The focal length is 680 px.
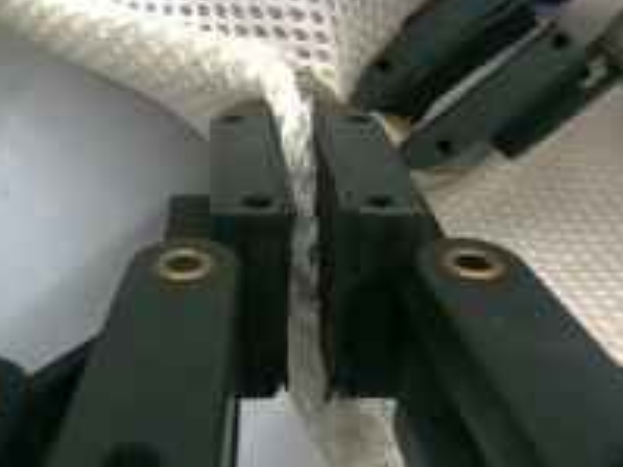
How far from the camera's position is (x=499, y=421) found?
2.16 inches

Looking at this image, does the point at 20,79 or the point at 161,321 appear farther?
the point at 20,79

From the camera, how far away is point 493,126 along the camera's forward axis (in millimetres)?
128

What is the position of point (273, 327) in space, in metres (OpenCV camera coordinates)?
(-0.005, 0.011, 0.082)

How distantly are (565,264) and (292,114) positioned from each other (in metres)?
0.095

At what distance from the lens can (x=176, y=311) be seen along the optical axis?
0.205 feet

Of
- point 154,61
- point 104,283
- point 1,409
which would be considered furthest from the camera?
point 104,283

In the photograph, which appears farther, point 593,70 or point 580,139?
point 580,139

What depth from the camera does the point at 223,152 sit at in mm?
88

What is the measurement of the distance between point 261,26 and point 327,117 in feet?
0.131

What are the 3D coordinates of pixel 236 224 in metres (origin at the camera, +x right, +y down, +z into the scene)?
(-0.009, -0.001, 0.077)

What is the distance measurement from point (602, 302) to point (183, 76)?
4.24 inches

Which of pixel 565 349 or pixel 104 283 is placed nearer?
pixel 565 349

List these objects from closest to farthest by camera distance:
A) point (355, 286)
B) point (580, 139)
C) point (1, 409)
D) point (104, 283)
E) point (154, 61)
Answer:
point (1, 409) → point (355, 286) → point (154, 61) → point (104, 283) → point (580, 139)

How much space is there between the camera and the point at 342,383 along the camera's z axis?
8.2 centimetres

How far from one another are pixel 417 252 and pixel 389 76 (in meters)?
0.063

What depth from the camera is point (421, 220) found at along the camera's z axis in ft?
0.250

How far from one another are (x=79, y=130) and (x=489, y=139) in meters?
0.097

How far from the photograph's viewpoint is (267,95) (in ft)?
0.333

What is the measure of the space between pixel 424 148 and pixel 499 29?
0.025 meters

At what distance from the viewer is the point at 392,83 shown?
0.127 m

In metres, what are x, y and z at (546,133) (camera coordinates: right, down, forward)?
(0.044, -0.019, 0.132)

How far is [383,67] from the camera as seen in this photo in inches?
5.15
